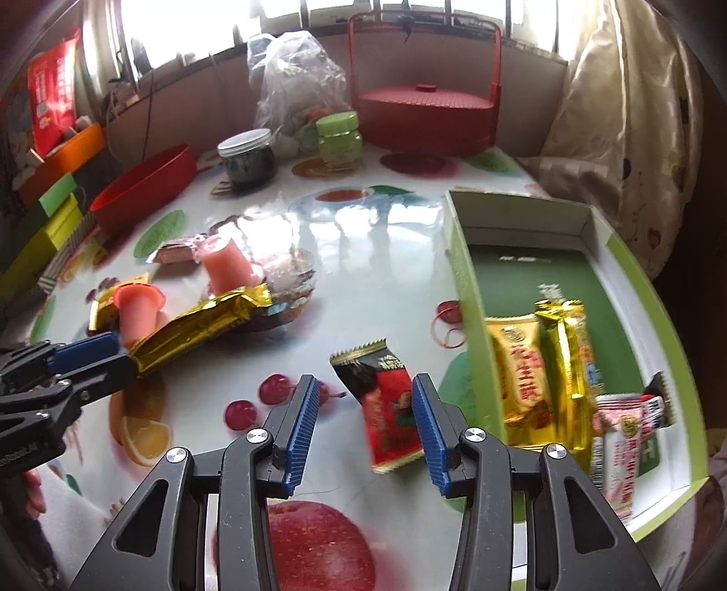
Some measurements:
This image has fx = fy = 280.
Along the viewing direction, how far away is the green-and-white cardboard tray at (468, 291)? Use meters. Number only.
0.145
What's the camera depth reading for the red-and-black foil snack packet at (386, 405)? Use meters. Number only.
0.115
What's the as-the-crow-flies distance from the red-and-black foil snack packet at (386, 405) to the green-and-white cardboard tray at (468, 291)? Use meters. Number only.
0.076
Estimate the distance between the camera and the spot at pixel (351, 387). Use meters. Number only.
0.119
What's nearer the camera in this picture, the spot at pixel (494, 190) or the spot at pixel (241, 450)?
spot at pixel (241, 450)
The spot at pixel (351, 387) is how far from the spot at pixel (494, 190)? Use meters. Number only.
0.261
